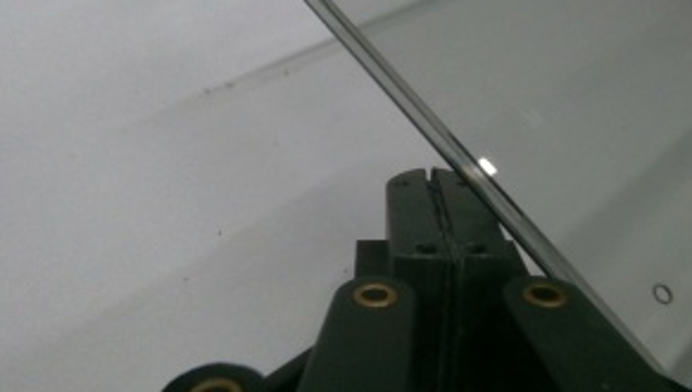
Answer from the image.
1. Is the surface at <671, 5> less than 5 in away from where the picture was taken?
No
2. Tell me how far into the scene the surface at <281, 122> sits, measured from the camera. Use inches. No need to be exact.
The depth is 5 in.
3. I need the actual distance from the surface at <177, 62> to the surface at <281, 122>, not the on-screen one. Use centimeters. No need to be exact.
~3 cm
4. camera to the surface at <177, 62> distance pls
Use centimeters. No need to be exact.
14 cm or so.
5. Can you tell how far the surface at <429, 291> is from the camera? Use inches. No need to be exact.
3 in or so.
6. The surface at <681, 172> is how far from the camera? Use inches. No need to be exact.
Roughly 6 in from the viewpoint.
